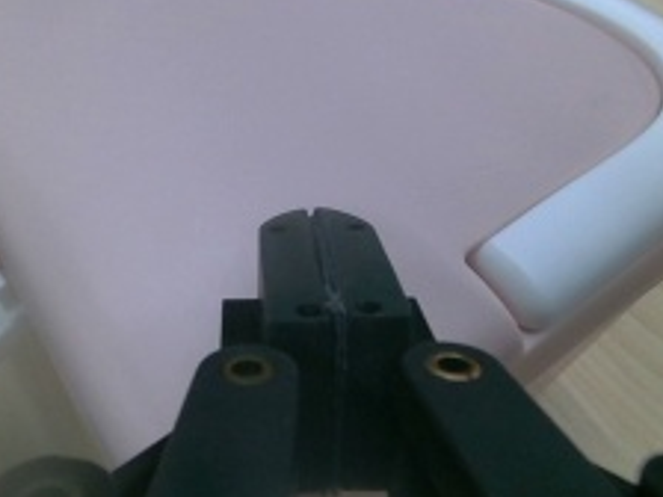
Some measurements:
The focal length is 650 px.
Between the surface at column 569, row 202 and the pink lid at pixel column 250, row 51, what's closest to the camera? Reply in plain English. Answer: Of the pink lid at pixel column 250, row 51 and the surface at column 569, row 202, the one nearer the lens is the surface at column 569, row 202.
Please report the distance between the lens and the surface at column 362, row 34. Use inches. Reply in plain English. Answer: The depth of the surface at column 362, row 34 is 5.9 inches.
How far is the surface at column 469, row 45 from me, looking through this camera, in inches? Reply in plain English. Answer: In this image, the depth of the surface at column 469, row 45 is roughly 5.5 inches.
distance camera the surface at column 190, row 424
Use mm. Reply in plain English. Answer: Relative to the camera, the surface at column 190, row 424 sits at a depth of 61 millimetres.
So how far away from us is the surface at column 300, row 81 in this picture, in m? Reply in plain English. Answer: The surface at column 300, row 81 appears at a camera distance of 0.141 metres.
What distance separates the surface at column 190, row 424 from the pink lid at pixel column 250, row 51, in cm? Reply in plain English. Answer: The surface at column 190, row 424 and the pink lid at pixel column 250, row 51 are 11.1 centimetres apart.
